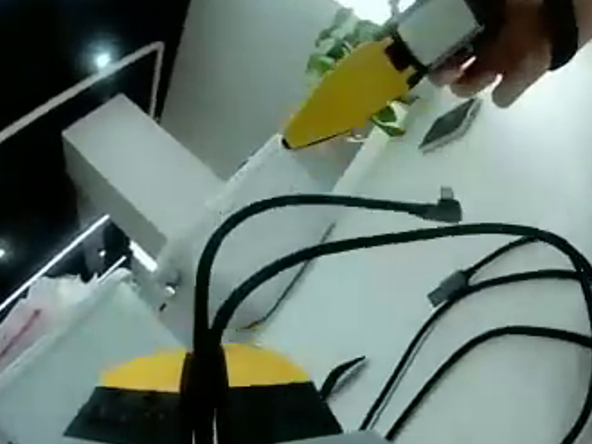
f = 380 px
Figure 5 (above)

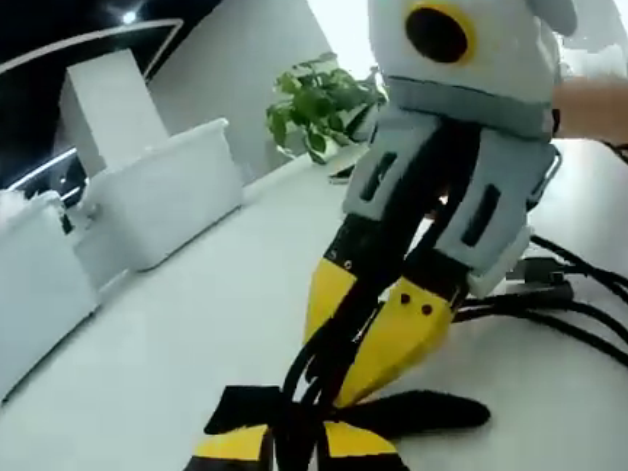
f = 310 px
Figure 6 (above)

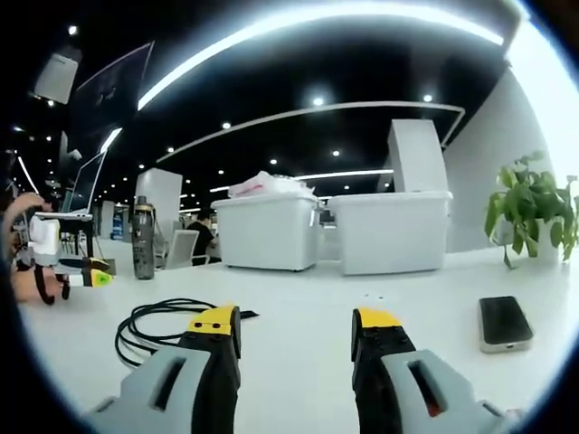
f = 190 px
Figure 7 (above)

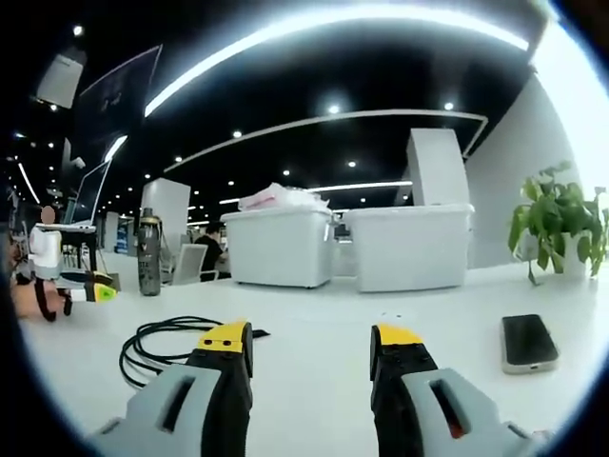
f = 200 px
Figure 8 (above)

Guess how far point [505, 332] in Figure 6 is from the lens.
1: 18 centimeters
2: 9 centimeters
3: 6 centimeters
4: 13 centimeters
4
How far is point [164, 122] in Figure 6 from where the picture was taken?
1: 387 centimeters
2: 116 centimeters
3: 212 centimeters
1
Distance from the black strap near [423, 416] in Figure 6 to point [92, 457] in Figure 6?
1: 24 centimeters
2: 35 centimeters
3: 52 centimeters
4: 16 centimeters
1
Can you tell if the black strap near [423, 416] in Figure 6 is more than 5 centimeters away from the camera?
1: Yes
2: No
1
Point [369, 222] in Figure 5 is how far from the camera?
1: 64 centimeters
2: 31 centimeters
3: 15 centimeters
1
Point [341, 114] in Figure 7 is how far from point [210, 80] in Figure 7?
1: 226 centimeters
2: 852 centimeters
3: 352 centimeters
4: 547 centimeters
1
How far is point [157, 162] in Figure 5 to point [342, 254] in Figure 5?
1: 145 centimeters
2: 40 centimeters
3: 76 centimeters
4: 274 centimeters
4
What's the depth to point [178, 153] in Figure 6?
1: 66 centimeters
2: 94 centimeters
1
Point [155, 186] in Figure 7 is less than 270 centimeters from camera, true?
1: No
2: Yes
1
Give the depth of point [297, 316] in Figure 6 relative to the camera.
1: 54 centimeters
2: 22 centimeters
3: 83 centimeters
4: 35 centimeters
2
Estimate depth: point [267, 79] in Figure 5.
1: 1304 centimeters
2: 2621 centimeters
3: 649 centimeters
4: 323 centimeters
4
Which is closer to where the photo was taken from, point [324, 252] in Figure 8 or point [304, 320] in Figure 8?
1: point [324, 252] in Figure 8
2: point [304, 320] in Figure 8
2
